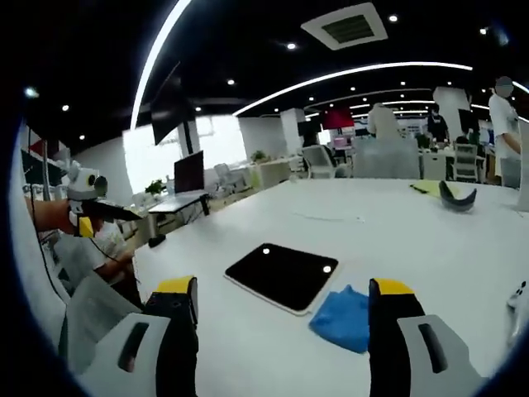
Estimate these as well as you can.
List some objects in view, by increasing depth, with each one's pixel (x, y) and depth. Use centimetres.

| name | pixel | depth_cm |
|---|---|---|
| blue cloth | [342, 320] | 20.2 |
| black tablet | [290, 279] | 33.4 |
| office chair | [386, 158] | 94.0 |
| black monitor | [188, 171] | 96.7 |
| office chair | [320, 165] | 221.1 |
| green potted plant | [156, 187] | 238.6 |
| office chair | [231, 182] | 425.7 |
| green potted plant | [259, 156] | 447.5 |
| black monitor | [359, 131] | 599.9 |

